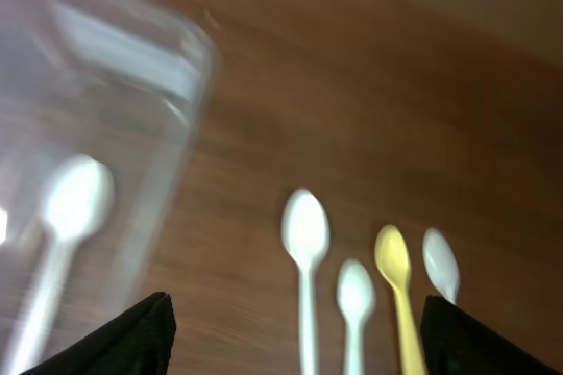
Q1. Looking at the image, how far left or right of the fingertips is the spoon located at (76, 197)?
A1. 0.166 metres to the left

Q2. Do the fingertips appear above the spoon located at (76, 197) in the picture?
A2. No

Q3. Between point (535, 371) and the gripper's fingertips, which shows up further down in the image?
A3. Point (535, 371)

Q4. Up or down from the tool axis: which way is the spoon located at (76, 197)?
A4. Down

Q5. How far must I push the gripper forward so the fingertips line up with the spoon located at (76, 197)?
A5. About 0.152 metres

